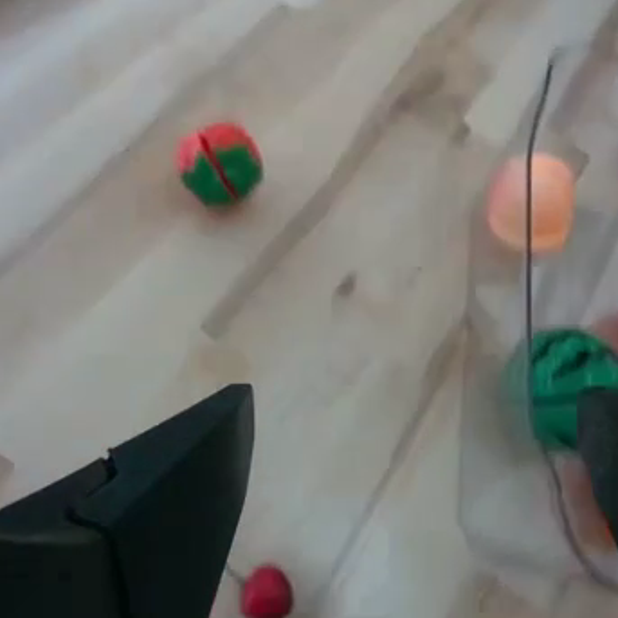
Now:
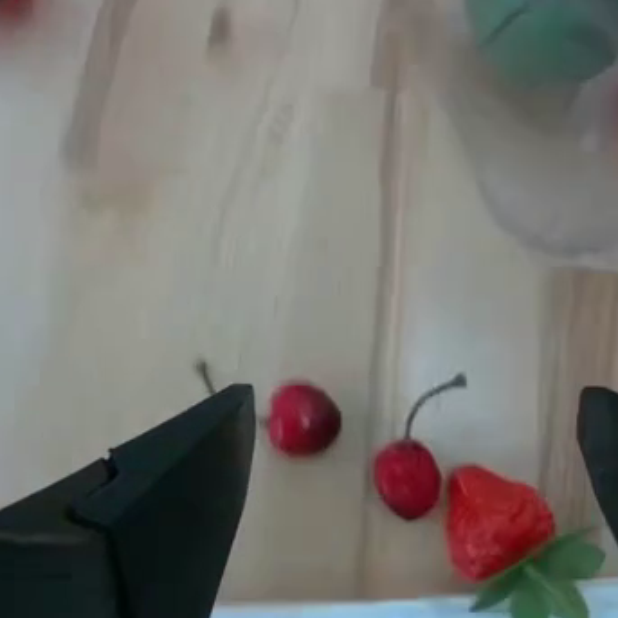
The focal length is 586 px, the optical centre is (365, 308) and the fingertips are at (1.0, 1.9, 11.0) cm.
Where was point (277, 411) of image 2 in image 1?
[250, 586]
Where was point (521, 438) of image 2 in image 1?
out of view
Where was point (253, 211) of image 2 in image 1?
[305, 423]
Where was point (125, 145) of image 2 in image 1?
[246, 337]
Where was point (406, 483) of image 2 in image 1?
out of view
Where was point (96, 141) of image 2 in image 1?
[228, 325]
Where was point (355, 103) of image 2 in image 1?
[407, 382]
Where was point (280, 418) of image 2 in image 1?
[251, 591]
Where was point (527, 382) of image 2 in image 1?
out of view
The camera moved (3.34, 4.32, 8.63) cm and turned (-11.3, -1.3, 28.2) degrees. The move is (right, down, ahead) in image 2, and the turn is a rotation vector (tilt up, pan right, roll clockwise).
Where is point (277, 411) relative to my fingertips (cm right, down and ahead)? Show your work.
Match in image 1: (250, 586)
Lens distortion: small
With the camera's turn undone = (250, 586) rotated by (11.3, 1.3, -28.2) degrees = (379, 475)
Parallax in x = 379 - 277 = 102 px
Pixels from centre = 379 - 365 = 14 px
Depth = (focal length · move right - pixels from centre · move ahead) / parallax = (586 · 3.34 - 14 · 8.63) / 102 = (1957.24 - 120.82) / 102 = 1836.42 / 102 = 18.0 cm
Right of the camera = (x - centre x) · depth / focal length = (277 - 365) · 18.0 / 586 = -2.7 cm
Down from the camera = (y - centre y) · depth / focal length = (411 - 308) · 18.0 / 586 = 3.2 cm
Offset = (right, down, depth) - fingertips = (-2.7, 3.2, 18.0) - (1.0, 1.9, 11.0) = (-3.7, 1.3, 7.0) cm
Is that point where the fingertips would close? no
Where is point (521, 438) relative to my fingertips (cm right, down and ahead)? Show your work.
Match in image 1: out of view, so can't triangulate
Estimated depth ≈ 19.2 cm
Right of the camera = (x - centre x) · depth / focal length = (521 - 365) · 19.2 / 586 = 5.1 cm
Down from the camera = (y - centre y) · depth / focal length = (438 - 308) · 19.2 / 586 = 4.3 cm
Offset = (right, down, depth) - fingertips = (5.1, 4.3, 19.2) - (1.0, 1.9, 11.0) = (4.1, 2.4, 8.2) cm
Is that point where the fingertips would close? no
